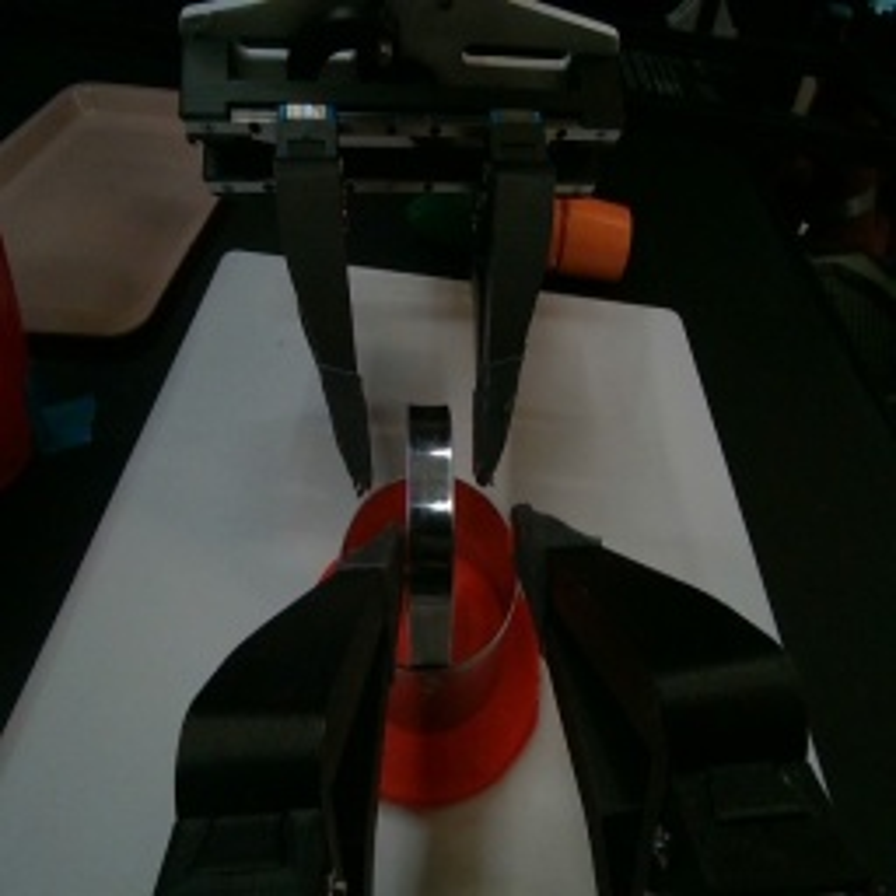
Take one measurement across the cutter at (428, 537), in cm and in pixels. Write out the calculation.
True size ~ 1.1 cm
Endpoints: (407, 537), (453, 537)
Size in the image = 453 - 407 = 46 px
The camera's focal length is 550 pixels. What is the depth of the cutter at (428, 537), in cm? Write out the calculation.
Distance = focal length * true size / size in the image = 550 * 1.1 / 46 = 13.2 cm
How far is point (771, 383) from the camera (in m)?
0.31
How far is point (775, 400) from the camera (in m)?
0.30
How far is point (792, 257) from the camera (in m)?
0.38
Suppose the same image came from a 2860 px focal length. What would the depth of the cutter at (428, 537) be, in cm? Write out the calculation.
Distance = focal length * true size / size in the image = 2860 * 1.1 / 46 = 68.4 cm
